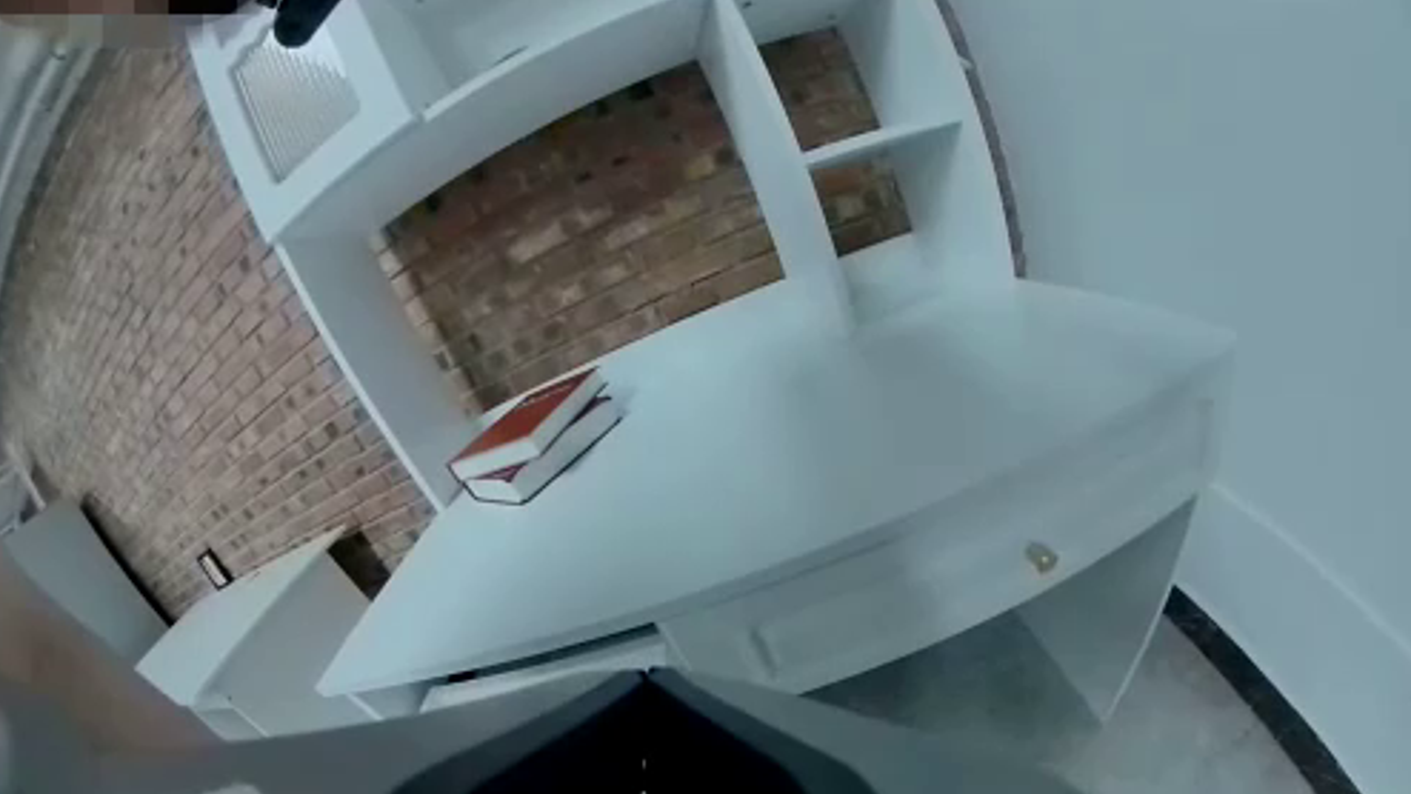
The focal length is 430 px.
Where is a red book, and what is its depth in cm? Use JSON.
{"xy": [532, 421], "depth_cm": 57.5}
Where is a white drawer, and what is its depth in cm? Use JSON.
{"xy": [963, 564], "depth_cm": 28.4}
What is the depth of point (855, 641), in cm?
31.7
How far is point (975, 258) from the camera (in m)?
0.54
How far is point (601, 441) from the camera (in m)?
0.62
